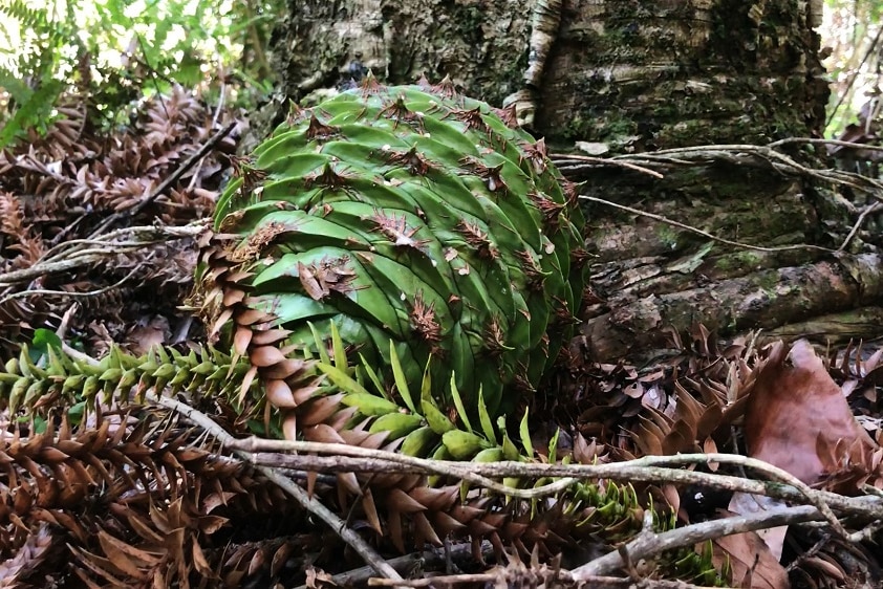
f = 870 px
<question>How wide is the bare stick at (694, 537) from the gripper's point of view? (in m) Format: JSON</question>
<answer>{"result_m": 0.009}</answer>
<question>In this picture, how far from the camera is the green pine cone at (410, 238)? (in m) Format: JSON</question>
<answer>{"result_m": 0.515}</answer>
<question>Longest side of the green leaf at (402, 377) — how long? (in m) Format: JSON</question>
<answer>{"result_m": 0.040}</answer>
